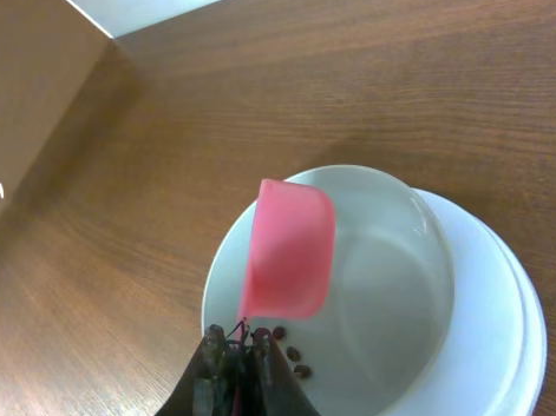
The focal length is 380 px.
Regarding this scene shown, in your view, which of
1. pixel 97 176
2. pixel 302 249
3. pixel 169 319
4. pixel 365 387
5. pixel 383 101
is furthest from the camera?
pixel 97 176

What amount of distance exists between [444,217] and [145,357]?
26.7cm

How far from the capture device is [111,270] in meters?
0.42

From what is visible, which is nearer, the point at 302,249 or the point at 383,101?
the point at 302,249

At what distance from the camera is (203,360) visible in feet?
0.24

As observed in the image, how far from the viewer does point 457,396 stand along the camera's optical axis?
163mm

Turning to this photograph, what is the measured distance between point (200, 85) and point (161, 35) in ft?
0.83

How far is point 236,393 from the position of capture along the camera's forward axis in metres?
0.07

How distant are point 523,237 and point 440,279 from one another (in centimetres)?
6.7

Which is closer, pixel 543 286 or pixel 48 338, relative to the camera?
pixel 543 286

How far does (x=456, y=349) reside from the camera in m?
0.17

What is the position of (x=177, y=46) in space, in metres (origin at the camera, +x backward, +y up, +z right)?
(-0.606, 0.262, -0.163)

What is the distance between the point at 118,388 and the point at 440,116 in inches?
13.45

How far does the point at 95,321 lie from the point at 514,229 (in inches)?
15.04

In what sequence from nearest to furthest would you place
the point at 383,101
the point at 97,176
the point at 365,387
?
the point at 365,387 < the point at 383,101 < the point at 97,176

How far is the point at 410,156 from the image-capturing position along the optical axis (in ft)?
0.90

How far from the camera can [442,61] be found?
0.30 metres

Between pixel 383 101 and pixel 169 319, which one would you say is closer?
pixel 383 101

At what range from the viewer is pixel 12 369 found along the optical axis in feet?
1.45

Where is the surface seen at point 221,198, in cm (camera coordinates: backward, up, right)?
(-36.6, 0.9, -5.5)

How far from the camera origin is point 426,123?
0.915 feet

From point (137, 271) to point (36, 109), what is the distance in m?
0.60

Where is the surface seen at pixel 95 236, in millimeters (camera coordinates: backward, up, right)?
(-476, -37, -236)
